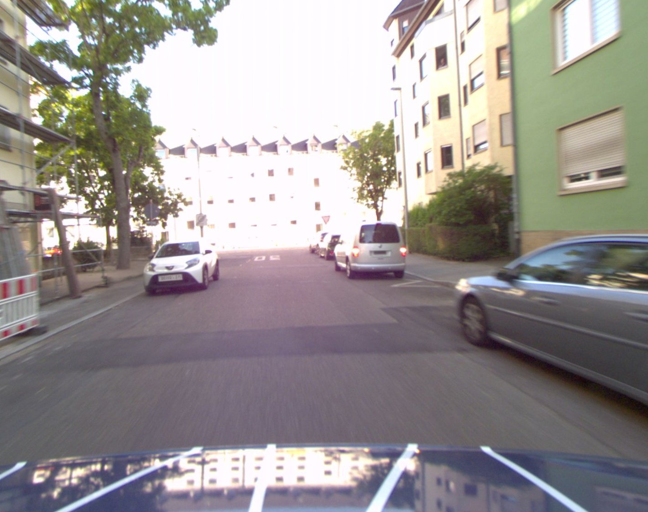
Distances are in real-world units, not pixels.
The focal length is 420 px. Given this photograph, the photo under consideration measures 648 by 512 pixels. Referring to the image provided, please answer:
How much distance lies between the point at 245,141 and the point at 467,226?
41051mm

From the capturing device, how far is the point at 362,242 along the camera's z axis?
1280 cm

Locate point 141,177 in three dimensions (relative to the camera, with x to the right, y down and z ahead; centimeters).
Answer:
(-1099, -468, 2347)

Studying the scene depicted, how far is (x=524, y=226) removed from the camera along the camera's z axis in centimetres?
1258

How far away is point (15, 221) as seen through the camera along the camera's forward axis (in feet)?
36.9

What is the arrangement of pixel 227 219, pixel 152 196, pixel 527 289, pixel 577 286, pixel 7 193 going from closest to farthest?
pixel 577 286, pixel 527 289, pixel 7 193, pixel 152 196, pixel 227 219

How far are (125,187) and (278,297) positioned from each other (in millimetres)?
7495

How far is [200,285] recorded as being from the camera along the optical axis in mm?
11285

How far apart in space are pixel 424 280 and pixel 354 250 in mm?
2426

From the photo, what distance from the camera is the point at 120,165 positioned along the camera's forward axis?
13.4 meters

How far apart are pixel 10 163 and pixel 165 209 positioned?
1616cm

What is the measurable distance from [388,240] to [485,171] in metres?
5.08

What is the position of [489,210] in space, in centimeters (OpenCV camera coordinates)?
(642, -188, 1763)

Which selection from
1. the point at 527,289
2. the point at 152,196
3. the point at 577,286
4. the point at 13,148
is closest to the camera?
the point at 577,286

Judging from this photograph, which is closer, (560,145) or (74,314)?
(74,314)

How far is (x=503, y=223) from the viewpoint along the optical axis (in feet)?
53.9

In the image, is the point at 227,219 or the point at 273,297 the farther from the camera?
the point at 227,219

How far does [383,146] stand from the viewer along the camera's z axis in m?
35.0

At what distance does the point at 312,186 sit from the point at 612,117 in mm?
44431

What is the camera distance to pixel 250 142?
50.8 meters

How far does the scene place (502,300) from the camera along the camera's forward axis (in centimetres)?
497

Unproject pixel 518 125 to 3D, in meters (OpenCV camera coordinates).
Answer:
(5.35, -3.71, 12.40)

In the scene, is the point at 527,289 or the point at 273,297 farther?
the point at 273,297
